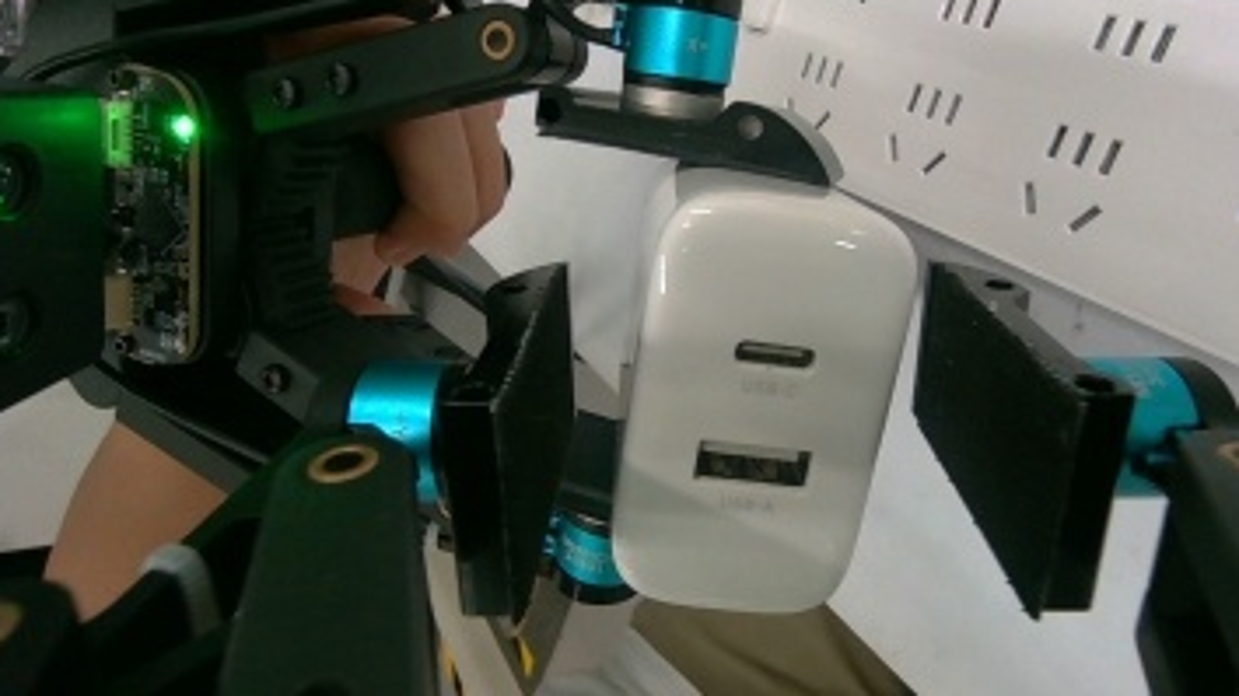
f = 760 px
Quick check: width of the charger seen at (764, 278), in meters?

0.022 meters or so.

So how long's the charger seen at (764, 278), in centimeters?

3.9 centimeters, roughly.

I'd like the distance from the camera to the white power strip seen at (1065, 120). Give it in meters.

Depth: 0.174 meters.

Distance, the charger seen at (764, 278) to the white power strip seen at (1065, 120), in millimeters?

Roughly 144 millimeters.

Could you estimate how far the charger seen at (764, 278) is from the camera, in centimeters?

The charger seen at (764, 278) sits about 6.3 centimeters away.

